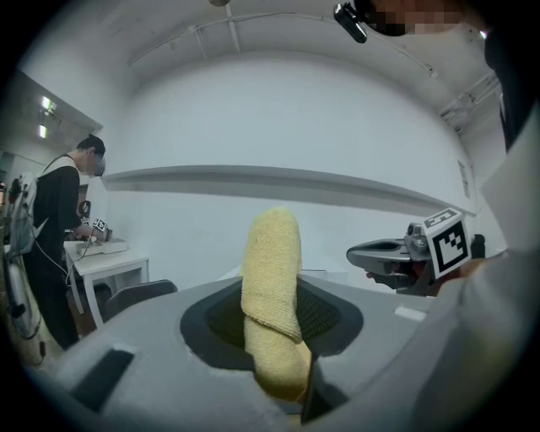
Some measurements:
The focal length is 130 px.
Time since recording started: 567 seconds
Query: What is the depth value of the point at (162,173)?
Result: 33.1 in
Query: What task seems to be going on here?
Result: Someone seems to be handling a soft yellow cloth with hand-held grippers, perhaps to fold or move it.
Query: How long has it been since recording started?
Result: It has been 567 seconds since recording started.
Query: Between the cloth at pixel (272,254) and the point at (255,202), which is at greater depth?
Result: the point at (255,202)
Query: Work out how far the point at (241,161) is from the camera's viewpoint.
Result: 27.4 in
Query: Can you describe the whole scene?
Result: A rolled or folded pale yellow fabric item stands upright in front of the camera, between dark gripper pads. Another grey gripper with a black-and-white square marker is on the right. On the left, a person in dark clothes and a cap stands by a white table in a white-walled room.
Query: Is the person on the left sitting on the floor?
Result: No, the person on the left is standing.
